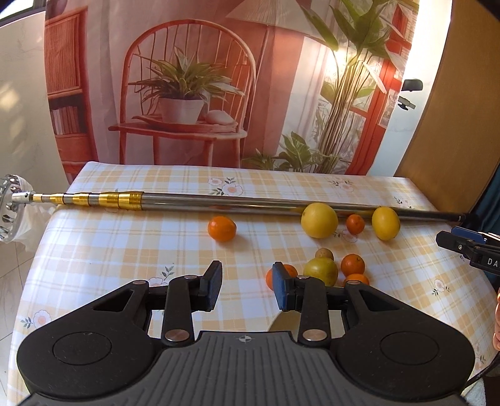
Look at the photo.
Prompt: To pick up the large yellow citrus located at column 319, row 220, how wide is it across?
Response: Around 6.0 cm, I'd say.

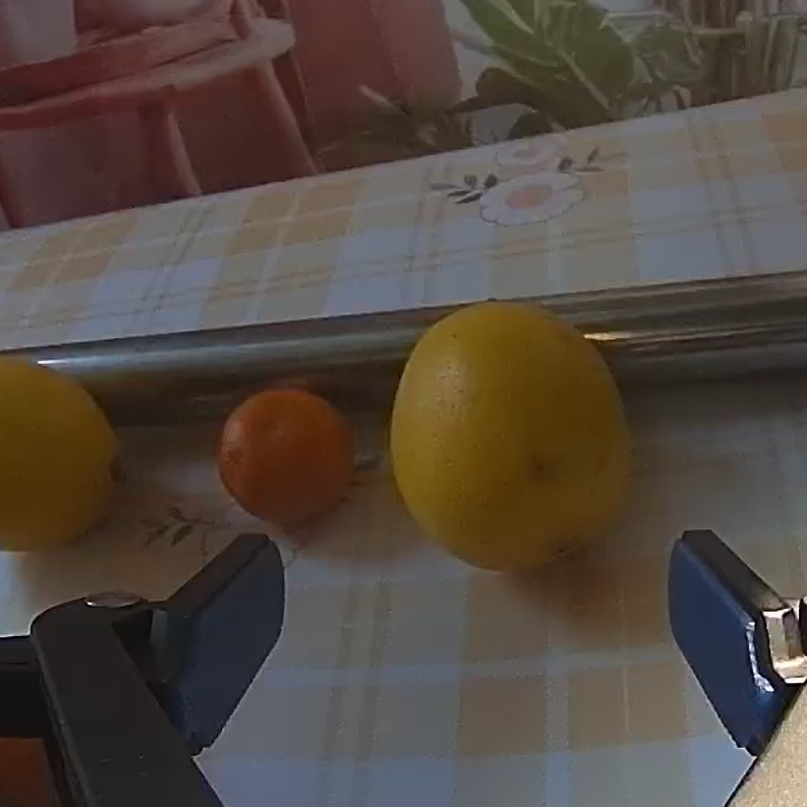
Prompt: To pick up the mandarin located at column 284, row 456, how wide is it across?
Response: Around 3.6 cm, I'd say.

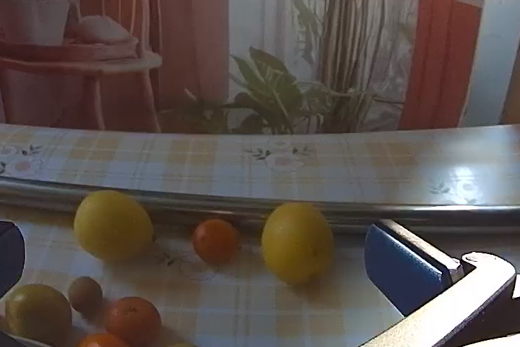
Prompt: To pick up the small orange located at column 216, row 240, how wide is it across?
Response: Around 3.7 cm, I'd say.

